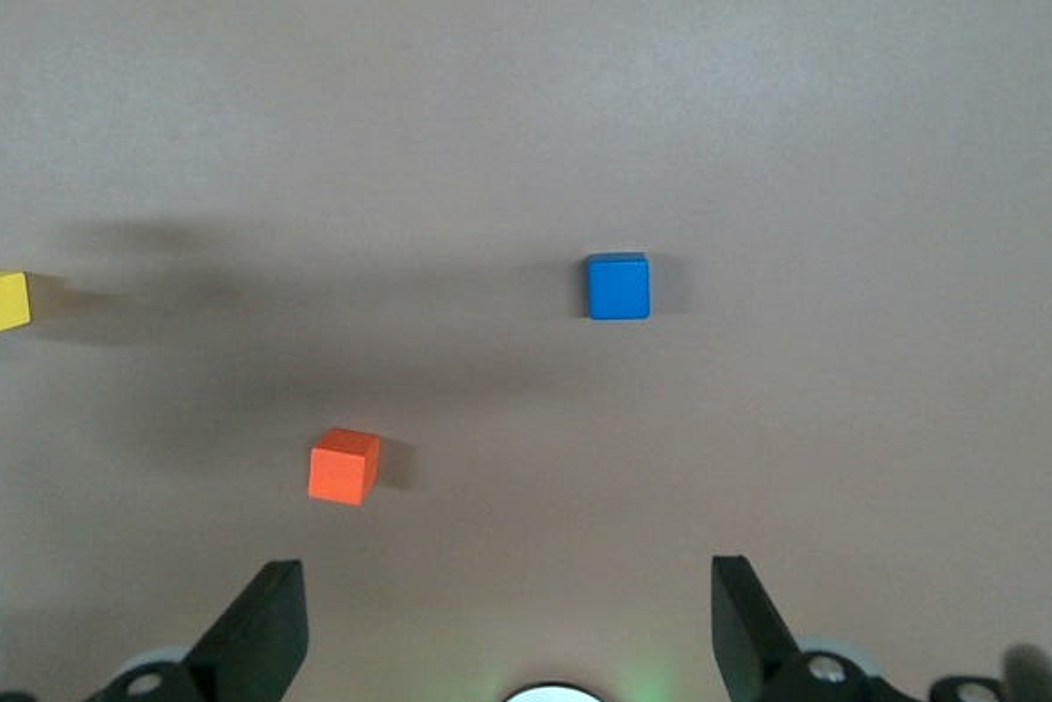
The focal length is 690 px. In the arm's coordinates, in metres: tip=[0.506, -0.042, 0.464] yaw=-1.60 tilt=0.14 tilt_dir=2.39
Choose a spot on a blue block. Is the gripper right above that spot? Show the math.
Blue block: pixel (618, 274)
Spot straight below the gripper: (585, 269)
Gap right in the picture: about 0.029 m
Gap up in the picture: about 0.003 m
Picture right, in the arm's axes = (cos(yaw), sin(yaw)) = (cos(-1.60), sin(-1.60)) = (-0.029, -1.000)
Picture up, in the arm's axes = (-sin(yaw), cos(yaw)) = (1.000, -0.029)
Move = gap right * picture right + gap up * picture up = 0.029 * (-0.029, -1.000) + 0.003 * (1.000, -0.029) = (0.002, -0.029) m
Goal = tip + move = (0.506, -0.042) + (0.002, -0.029) = (0.508, -0.071) m
Distance to move = sqrt(0.002^2 + (-0.029)^2) = 0.029 m
Lined up (within 0.02 m)? 0.029 >= 0.02, so no
